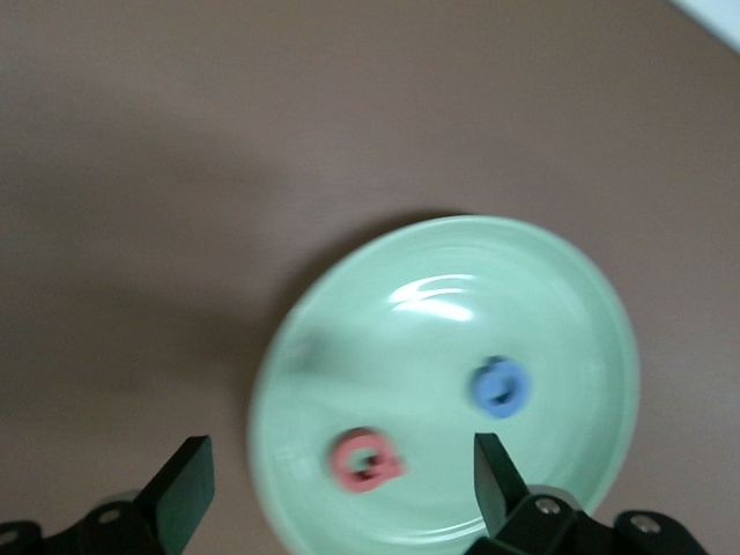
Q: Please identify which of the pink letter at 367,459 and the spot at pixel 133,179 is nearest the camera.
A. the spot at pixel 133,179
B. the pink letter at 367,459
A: A
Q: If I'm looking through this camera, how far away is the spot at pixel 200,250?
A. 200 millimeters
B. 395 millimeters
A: A
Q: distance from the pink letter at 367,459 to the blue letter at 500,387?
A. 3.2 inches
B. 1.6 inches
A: A
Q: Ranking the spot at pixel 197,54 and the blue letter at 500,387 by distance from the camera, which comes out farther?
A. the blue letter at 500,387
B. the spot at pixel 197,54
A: A
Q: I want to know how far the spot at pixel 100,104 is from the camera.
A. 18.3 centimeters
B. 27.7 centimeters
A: A
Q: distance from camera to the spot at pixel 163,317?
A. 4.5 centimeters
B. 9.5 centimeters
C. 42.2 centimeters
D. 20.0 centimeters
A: D
